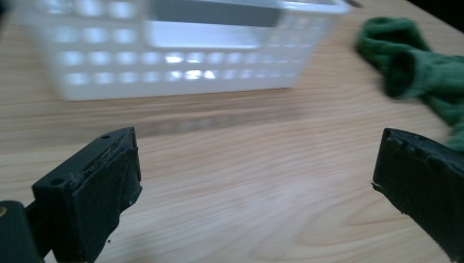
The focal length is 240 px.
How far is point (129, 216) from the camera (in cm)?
12.7
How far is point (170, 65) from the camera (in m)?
0.170
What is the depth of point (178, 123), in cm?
17.6
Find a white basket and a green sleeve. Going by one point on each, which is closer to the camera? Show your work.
White basket: at (164, 49), depth ≈ 15.8 cm
Green sleeve: at (420, 70), depth ≈ 25.4 cm
Compare the depths: 15.8 < 25.4
Answer: white basket
